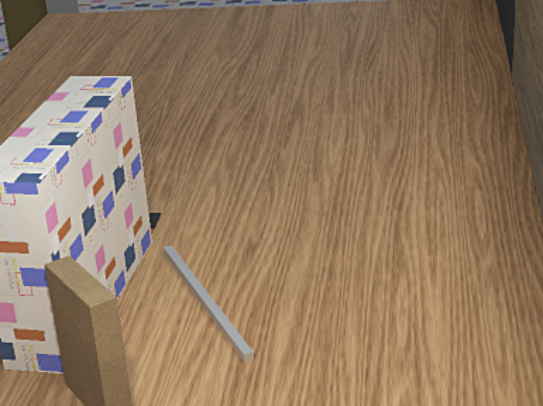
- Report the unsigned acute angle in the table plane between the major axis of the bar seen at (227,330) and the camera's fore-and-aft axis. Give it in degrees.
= 22
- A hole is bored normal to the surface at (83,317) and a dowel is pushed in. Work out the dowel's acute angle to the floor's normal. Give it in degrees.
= 90
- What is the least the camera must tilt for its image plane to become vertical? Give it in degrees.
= 26
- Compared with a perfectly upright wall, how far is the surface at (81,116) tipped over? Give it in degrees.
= 90
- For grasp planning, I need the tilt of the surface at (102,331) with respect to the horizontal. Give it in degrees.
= 89
